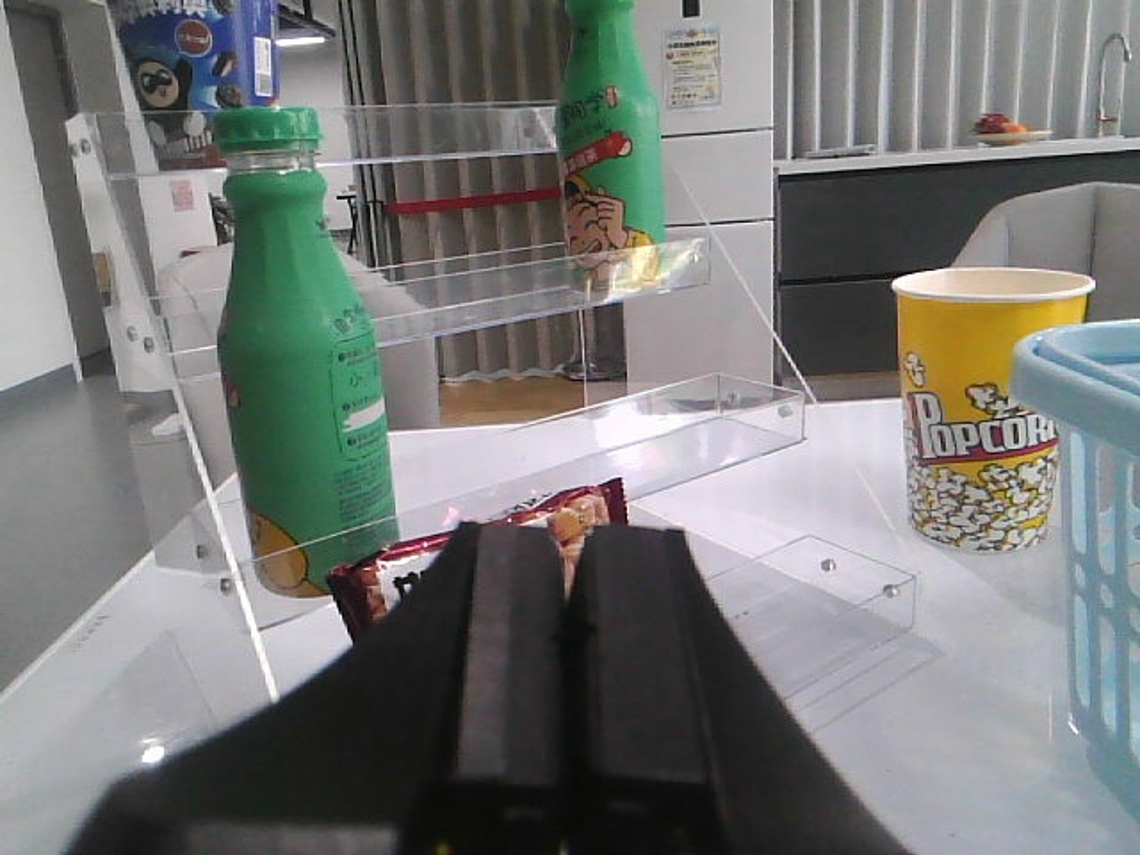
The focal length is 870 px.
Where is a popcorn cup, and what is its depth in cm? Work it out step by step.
Pixel: (980, 449)
Edge pixels: (993, 268), (993, 551)
Apparent size = 551 - 268 = 283 px
True size ≈ 19.9 cm
Depth = focal length · true size / apparent size = 870 · 19.9 / 283 = 61.2 cm
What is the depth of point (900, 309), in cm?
59.2
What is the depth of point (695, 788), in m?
0.069
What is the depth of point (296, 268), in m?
0.358
